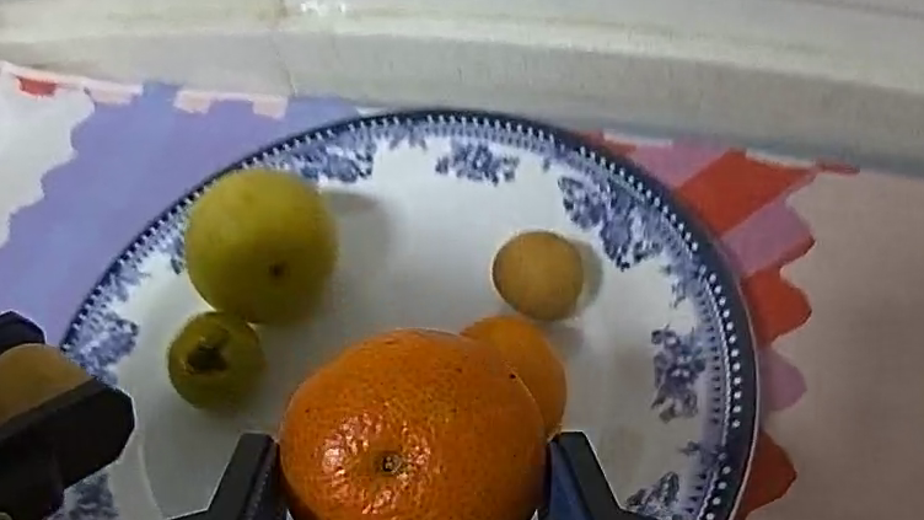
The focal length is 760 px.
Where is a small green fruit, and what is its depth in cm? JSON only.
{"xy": [261, 242], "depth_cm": 21.7}
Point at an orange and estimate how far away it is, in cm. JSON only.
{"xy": [411, 448], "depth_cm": 10.2}
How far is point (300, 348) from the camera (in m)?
0.235
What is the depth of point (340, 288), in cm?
24.8
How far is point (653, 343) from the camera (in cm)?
20.2
